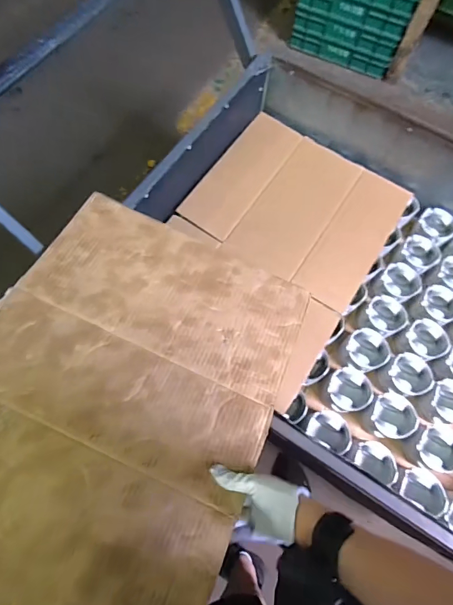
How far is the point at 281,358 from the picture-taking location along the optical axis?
2.172 ft

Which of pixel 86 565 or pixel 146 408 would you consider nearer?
pixel 86 565

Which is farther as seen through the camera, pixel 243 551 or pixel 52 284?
pixel 243 551

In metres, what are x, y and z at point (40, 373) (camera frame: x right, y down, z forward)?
(-0.283, 0.108, 0.567)

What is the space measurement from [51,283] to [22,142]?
53.73 inches

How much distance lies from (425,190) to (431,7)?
0.999m

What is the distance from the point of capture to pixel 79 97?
1766 mm

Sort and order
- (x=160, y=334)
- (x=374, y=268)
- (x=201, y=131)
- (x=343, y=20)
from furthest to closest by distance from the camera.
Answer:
(x=343, y=20) > (x=374, y=268) > (x=201, y=131) > (x=160, y=334)

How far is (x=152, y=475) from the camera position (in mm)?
528

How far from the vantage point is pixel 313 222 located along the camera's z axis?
37.94 inches

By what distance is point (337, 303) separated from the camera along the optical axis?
2.894 ft

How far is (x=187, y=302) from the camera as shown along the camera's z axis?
0.679 metres

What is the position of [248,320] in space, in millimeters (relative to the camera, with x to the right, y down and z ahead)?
(40, 34, 687)

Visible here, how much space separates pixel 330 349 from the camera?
3.045ft

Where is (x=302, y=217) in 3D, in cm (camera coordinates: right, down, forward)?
(19.7, -22.1, 97.0)

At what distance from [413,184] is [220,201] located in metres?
0.540

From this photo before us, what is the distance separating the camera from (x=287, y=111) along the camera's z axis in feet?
3.311

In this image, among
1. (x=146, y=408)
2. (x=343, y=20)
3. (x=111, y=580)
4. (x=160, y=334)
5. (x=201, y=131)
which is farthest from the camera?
(x=343, y=20)

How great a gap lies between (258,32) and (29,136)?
1.229 meters

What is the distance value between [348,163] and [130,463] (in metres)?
0.897

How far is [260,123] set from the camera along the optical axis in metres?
1.039

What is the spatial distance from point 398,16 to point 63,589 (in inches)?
81.60
